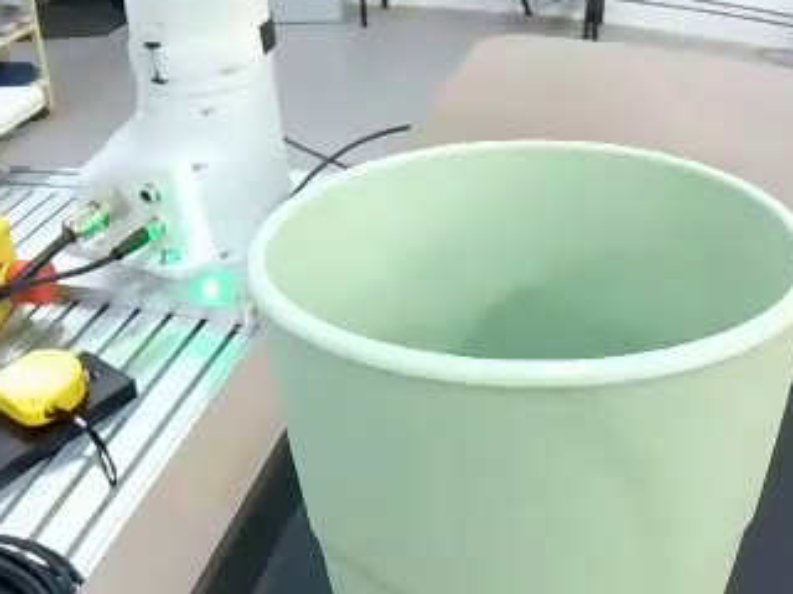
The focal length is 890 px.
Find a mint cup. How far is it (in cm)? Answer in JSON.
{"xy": [526, 263], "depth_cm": 15.3}
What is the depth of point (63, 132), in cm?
287.1
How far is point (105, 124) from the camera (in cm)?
287.9
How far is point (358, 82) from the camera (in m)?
3.11
